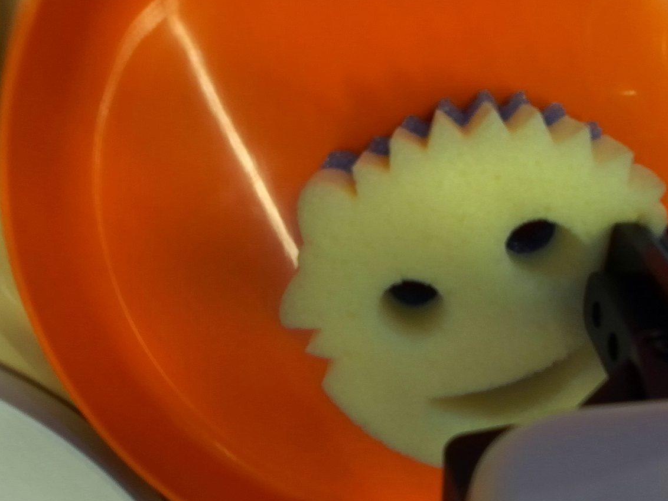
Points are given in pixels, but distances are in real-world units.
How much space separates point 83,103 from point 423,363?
12.2 centimetres

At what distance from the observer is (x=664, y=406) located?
0.075 meters

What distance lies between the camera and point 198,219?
205 mm

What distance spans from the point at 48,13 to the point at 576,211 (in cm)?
13.8

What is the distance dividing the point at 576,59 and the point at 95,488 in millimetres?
235

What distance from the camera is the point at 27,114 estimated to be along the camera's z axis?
179 millimetres

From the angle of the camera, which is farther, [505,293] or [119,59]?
[119,59]

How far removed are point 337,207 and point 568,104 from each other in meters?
0.077

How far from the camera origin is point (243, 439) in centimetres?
23.7

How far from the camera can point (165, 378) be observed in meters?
0.230

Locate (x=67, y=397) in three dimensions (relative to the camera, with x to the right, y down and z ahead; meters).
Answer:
(-0.098, 0.055, 0.243)

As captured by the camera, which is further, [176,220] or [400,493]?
[400,493]

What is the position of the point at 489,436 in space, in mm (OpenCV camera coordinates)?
(25, 30, 99)

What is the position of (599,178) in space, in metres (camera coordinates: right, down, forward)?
(0.061, -0.017, 0.140)

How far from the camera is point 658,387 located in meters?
0.096

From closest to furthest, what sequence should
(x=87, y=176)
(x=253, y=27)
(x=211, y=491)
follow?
(x=253, y=27)
(x=87, y=176)
(x=211, y=491)

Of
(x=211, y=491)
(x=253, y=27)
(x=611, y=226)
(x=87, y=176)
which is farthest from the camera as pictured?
(x=211, y=491)

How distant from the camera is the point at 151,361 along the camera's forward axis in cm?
22.7

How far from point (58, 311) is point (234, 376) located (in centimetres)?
6.1

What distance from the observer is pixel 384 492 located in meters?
0.242

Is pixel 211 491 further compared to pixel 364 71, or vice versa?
pixel 211 491

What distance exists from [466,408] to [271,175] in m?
0.091

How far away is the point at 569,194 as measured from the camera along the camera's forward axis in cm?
14.3
